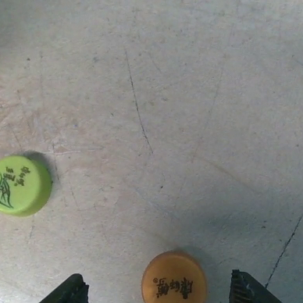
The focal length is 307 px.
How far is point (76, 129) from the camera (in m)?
0.16
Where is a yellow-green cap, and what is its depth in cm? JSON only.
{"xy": [18, 186], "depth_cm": 14.7}
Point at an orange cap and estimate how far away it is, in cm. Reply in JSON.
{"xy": [174, 287], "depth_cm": 13.3}
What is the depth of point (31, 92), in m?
0.17
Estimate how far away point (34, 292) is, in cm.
14.9
